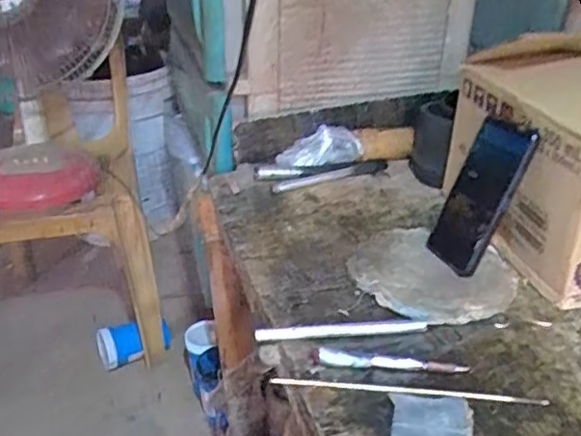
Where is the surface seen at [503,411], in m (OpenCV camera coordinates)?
(0.173, 0.157, 0.499)

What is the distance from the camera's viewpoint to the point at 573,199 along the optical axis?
1.888 ft

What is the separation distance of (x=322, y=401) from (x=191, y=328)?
737 millimetres

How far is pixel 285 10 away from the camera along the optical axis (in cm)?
86.2

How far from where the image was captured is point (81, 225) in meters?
1.082

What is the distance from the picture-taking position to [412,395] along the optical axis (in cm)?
51.4

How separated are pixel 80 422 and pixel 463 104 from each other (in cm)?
91.7

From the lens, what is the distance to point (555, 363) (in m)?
0.552

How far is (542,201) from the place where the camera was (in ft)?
2.022

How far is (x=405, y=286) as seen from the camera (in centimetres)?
63.2

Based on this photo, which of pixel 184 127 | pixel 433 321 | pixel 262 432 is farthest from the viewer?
pixel 184 127

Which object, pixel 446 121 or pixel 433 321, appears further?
pixel 446 121

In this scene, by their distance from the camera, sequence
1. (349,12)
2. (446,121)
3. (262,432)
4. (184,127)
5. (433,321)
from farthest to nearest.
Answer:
(184,127)
(262,432)
(349,12)
(446,121)
(433,321)

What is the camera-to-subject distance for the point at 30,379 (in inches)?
49.32

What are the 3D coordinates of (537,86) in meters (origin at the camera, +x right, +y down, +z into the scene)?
(0.260, -0.139, 0.648)

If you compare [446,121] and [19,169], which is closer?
[446,121]

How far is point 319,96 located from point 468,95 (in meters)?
0.274

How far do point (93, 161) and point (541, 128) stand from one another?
94.8 cm

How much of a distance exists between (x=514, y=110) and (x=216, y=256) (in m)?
0.455

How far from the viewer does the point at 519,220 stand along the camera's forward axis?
26.32 inches

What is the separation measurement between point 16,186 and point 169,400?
0.507 meters

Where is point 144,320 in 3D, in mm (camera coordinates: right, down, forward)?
(-321, 225, 1306)

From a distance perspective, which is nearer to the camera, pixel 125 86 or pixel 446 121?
pixel 446 121
